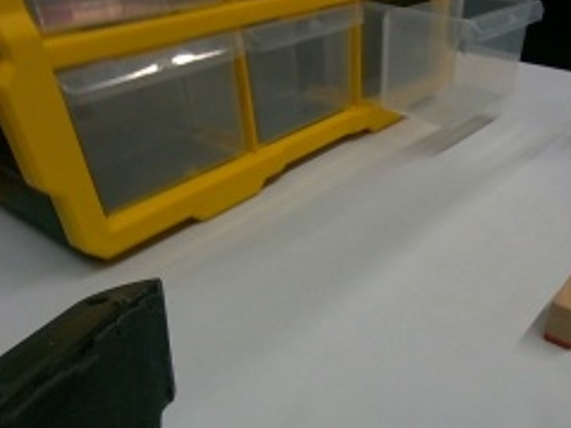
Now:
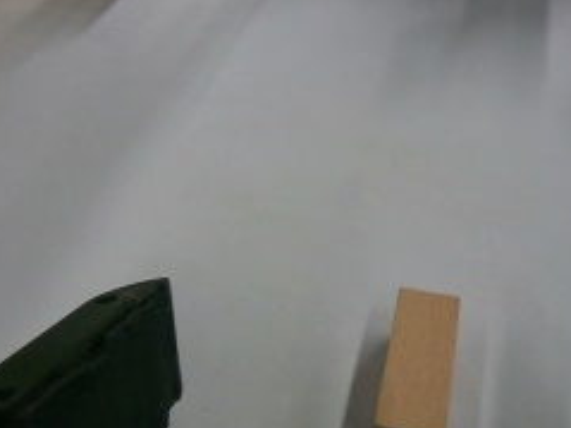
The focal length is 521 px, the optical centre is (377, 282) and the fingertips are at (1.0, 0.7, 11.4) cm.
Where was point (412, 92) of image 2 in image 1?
out of view
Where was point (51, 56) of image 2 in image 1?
[414, 165]
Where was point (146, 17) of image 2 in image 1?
[466, 156]
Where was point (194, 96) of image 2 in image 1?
[484, 192]
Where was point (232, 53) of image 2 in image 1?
[510, 177]
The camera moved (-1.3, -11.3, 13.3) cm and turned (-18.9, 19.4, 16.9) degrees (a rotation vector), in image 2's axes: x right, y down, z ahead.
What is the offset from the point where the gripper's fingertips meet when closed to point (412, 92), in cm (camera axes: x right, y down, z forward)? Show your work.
Same point in image 1: out of view, so can't triangulate
Estimated depth ~ 21.1 cm
Right of the camera = (x - centre x) * depth / focal length = (412 - 377) * 21.1 / 521 = 1.4 cm
Down from the camera = (y - centre y) * depth / focal length = (92 - 282) * 21.1 / 521 = -7.7 cm
Offset = (right, down, depth) - fingertips = (1.4, -7.7, 21.1) - (1.0, 0.7, 11.4) = (0.4, -8.4, 9.7) cm
Is that point where the fingertips would close? no
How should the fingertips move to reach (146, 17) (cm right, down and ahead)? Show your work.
Same point in image 1: (466, 156)
Lens distortion: small
Without the rotation = (466, 156) rotated by (18.9, -19.4, -16.9) degrees = (212, -49)
Disparity in x = 212 - 146 = 66 px
Pixels from centre = 212 - 377 = -165 px
Depth = (focal length * move right - pixels from centre * move ahead) / disparity = (521 * (-1.3) - (-165) * 13.3) / 66 = (-677.3 - (-2194.5)) / 66 = 1517.2 / 66 = 23.0 cm
Right of the camera ~ -10.3 cm
Down from the camera ~ -11.9 cm
Offset = (right, down, depth) - fingertips = (-10.3, -11.9, 23.0) - (1.0, 0.7, 11.4) = (-11.3, -12.6, 11.6) cm
Is that point where the fingertips would close? no
